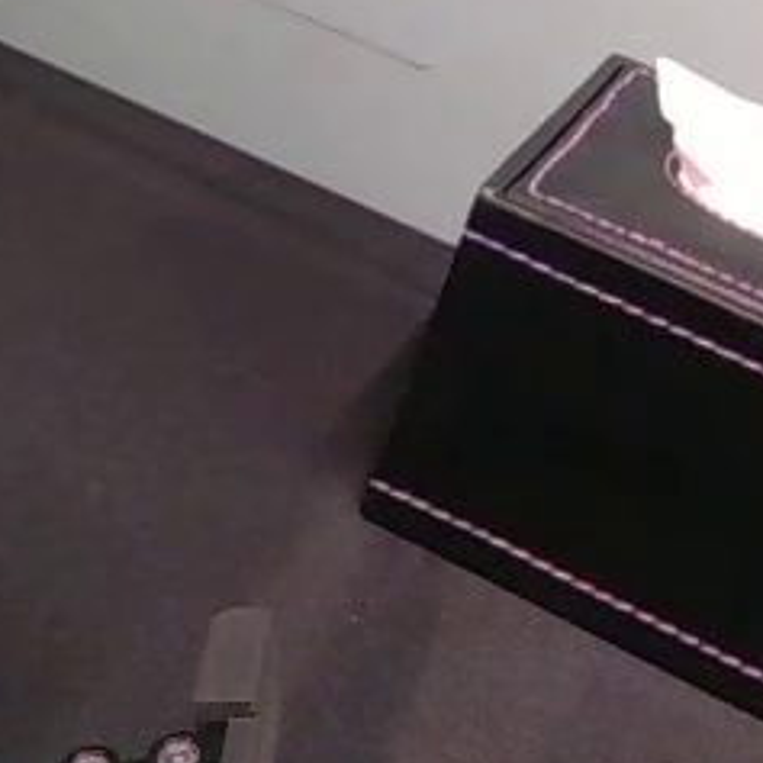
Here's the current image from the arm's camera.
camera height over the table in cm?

21 cm.

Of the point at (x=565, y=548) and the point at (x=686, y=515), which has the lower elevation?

The point at (x=565, y=548).

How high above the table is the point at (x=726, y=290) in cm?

9 cm.

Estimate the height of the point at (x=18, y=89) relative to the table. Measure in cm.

0 cm.

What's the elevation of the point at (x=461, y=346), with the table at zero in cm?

6 cm.

